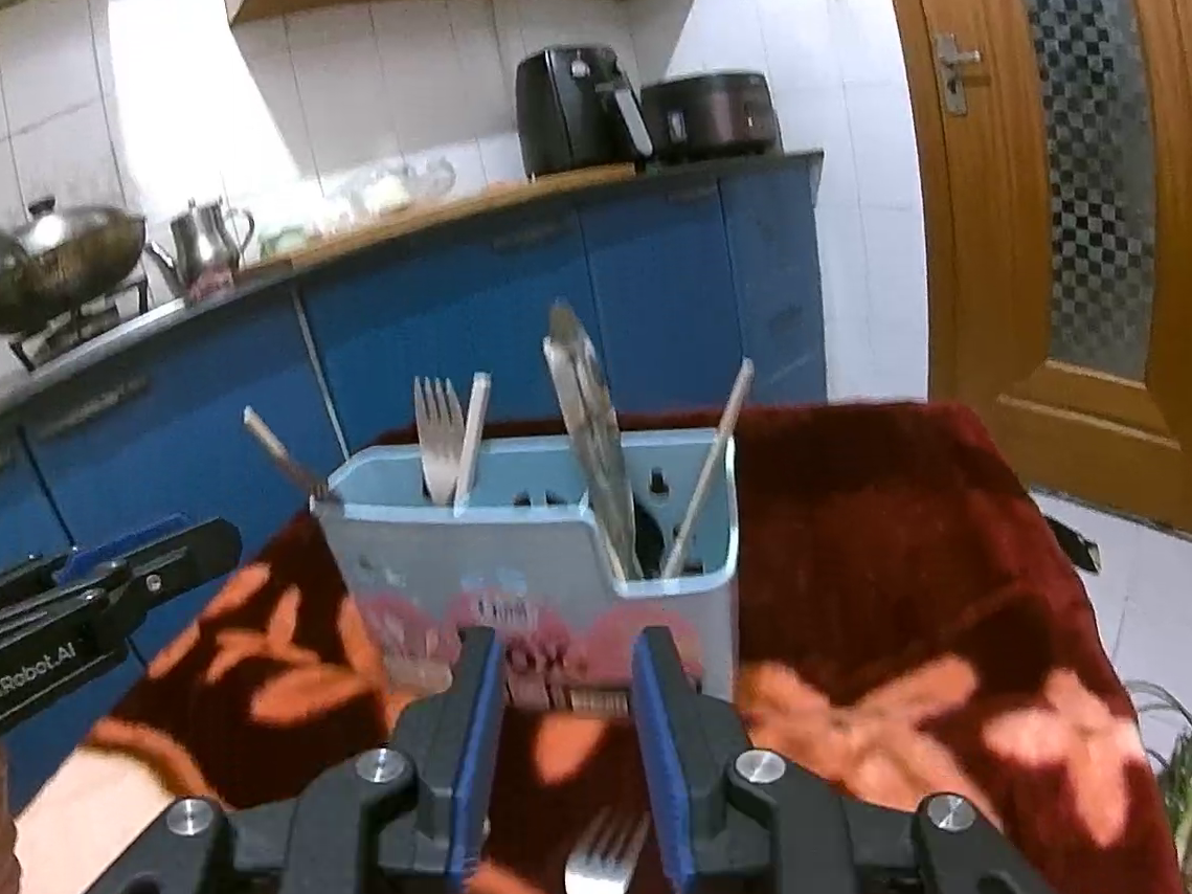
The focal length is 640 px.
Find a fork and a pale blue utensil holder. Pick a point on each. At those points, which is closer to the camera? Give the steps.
Fork: pixel (605, 854), depth ≈ 21.1 cm
Pale blue utensil holder: pixel (425, 571), depth ≈ 27.1 cm
Compare the depths: 21.1 < 27.1
Answer: fork
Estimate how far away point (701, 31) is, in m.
1.339
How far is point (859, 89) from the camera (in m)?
1.140
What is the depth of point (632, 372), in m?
1.115
